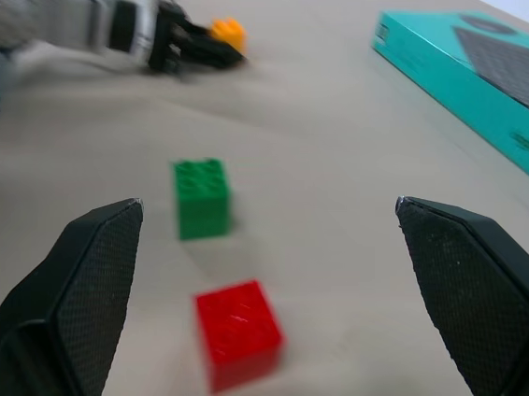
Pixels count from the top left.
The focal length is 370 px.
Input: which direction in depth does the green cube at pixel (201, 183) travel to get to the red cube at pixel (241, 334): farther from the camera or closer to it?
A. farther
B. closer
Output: B. closer
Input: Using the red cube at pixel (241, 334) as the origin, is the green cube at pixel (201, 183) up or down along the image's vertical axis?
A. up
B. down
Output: A. up
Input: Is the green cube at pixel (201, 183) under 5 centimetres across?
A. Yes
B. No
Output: A. Yes
